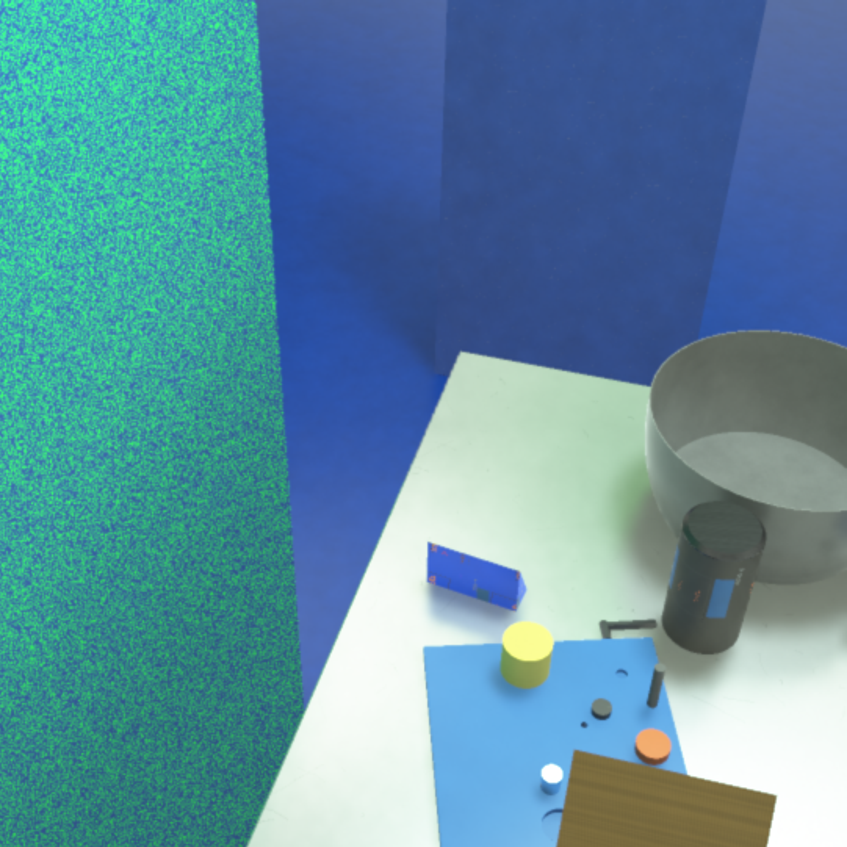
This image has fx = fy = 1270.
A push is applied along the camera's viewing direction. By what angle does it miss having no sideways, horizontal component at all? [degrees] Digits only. 49
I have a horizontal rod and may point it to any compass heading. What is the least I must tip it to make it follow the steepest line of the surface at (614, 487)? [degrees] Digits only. 0
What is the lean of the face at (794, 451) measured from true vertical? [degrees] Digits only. 90
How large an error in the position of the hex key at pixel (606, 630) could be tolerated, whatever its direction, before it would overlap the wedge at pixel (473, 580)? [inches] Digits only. 3
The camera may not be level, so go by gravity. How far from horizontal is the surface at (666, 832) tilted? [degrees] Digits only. 52
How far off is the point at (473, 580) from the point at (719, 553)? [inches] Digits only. 9
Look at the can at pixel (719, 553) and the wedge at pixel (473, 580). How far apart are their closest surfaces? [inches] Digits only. 5
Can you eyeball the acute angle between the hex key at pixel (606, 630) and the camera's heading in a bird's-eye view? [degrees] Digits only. 84
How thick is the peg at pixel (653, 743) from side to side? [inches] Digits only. 1
